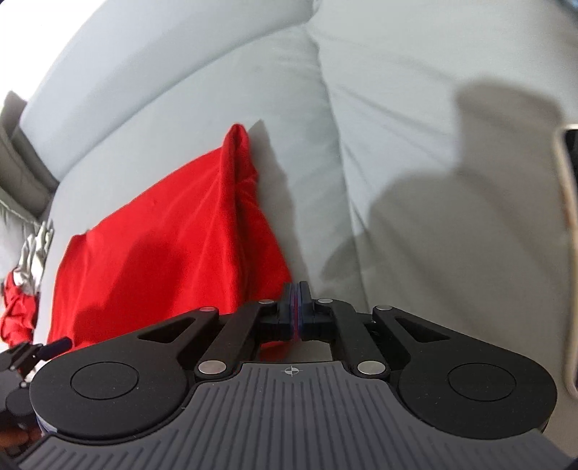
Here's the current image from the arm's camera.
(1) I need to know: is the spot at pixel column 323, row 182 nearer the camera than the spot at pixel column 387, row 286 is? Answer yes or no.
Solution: no
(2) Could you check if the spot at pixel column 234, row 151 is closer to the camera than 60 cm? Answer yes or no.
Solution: yes
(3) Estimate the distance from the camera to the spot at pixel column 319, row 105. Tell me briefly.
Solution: Around 23.1 cm.
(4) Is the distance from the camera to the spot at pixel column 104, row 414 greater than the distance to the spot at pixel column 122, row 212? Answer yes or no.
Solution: no
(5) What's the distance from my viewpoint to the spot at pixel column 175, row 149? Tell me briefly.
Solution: 29.5 cm, roughly.
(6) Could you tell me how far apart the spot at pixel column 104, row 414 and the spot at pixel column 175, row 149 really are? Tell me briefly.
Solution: roughly 31.7 cm
